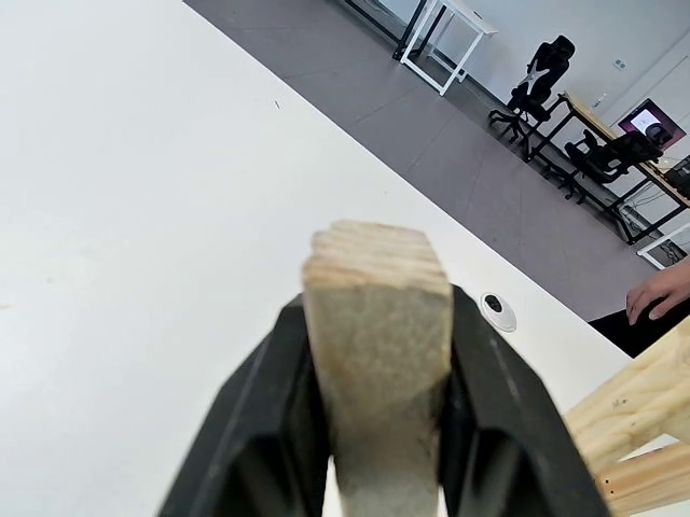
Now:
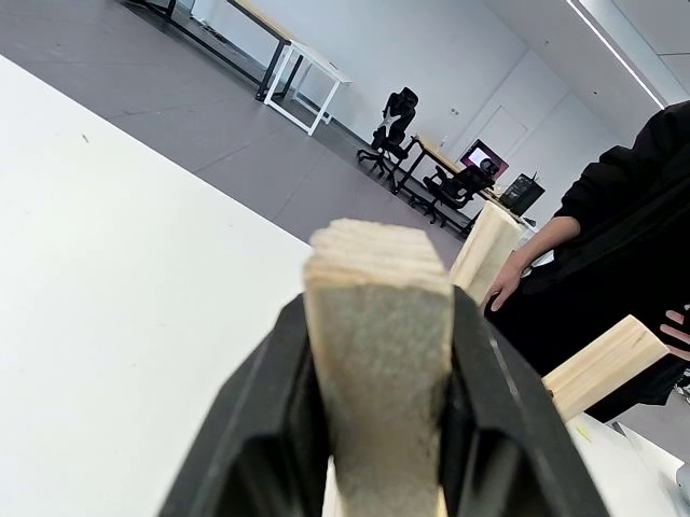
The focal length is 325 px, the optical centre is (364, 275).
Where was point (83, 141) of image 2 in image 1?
[274, 107]
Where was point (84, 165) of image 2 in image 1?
[275, 128]
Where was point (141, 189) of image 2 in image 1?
[315, 151]
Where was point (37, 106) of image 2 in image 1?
[239, 72]
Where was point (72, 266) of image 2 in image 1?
[272, 216]
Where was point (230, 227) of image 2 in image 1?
[382, 191]
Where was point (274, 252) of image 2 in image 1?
[420, 219]
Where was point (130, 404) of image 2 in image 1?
hidden
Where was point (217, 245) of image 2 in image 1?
[372, 207]
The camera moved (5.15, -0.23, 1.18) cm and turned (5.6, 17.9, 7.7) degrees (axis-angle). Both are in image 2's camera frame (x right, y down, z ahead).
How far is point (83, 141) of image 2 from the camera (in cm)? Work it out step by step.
Match in image 1: (274, 107)
Lens distortion: small
Without the rotation = (274, 107) rotated by (-5.6, -17.9, -7.7) degrees = (134, 144)
Parallax in x = 134 - 83 = 51 px
Pixels from centre = 134 - 364 = -230 px
Depth = (focal length * move right - pixels from centre * move ahead) / parallax = (325 * 5.15 - (-230) * 1.18) / 51 = (1673.75 - (-271.4)) / 51 = 1945.15 / 51 = 38.1 cm
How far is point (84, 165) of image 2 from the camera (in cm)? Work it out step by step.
Match in image 1: (275, 128)
Lens distortion: small
Without the rotation = (275, 128) rotated by (-5.6, -17.9, -7.7) degrees = (137, 167)
Parallax in x = 137 - 84 = 53 px
Pixels from centre = 137 - 364 = -227 px
Depth = (focal length * move right - pixels from centre * move ahead) / parallax = (325 * 5.15 - (-227) * 1.18) / 53 = (1673.75 - (-267.86)) / 53 = 1941.61 / 53 = 36.6 cm
